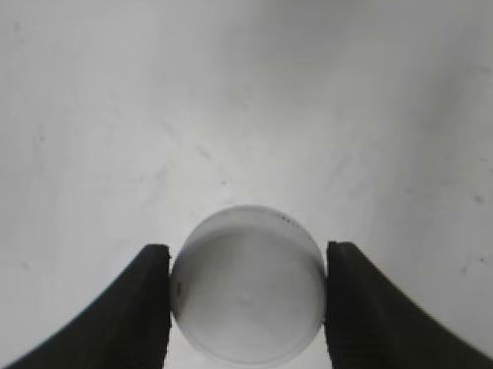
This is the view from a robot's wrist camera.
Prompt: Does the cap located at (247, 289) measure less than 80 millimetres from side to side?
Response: yep

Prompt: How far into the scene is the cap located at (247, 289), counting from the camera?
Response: I'd say 4.3 inches.

